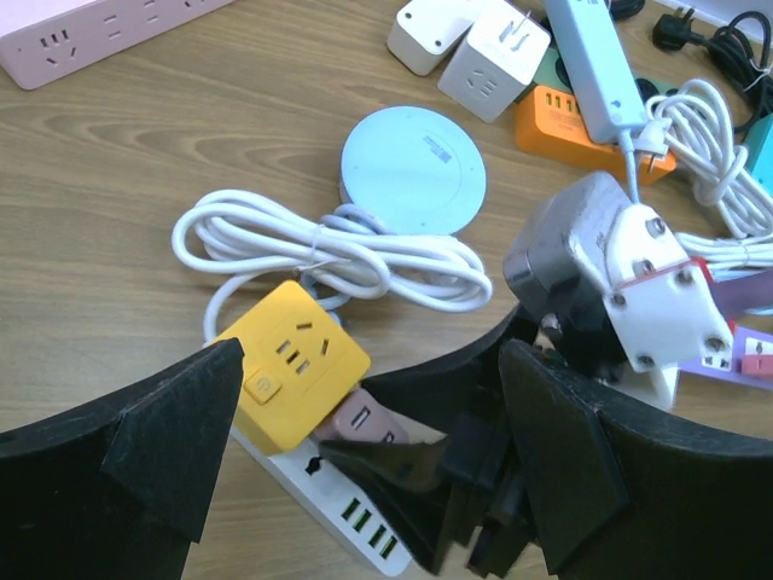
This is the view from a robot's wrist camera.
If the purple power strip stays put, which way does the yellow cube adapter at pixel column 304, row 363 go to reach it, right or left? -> right
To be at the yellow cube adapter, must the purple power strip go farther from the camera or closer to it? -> closer
